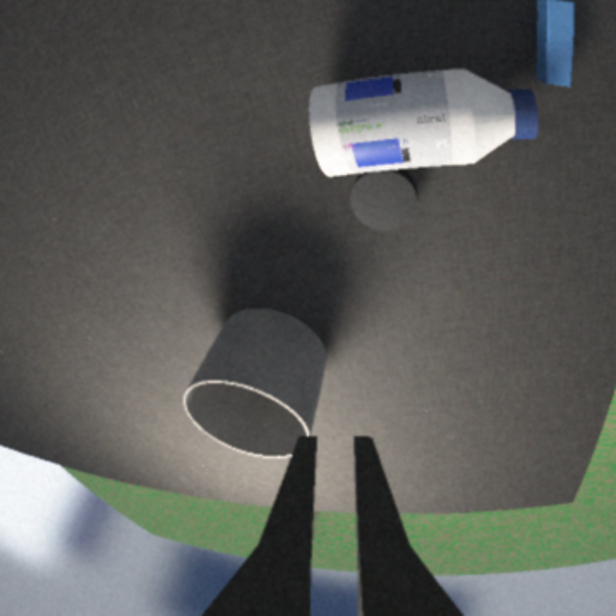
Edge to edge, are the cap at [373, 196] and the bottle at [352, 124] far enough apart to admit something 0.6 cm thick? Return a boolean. true
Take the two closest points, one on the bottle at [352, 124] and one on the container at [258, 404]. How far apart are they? 15.9 cm
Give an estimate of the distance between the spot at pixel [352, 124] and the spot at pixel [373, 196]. 7.3 cm
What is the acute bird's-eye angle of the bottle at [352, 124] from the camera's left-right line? 15°
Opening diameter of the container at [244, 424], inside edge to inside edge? 11.5 cm
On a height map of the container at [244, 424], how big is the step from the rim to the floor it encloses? 8.9 cm
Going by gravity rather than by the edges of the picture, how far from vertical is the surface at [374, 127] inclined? 80°
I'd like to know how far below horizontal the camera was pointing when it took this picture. 47°
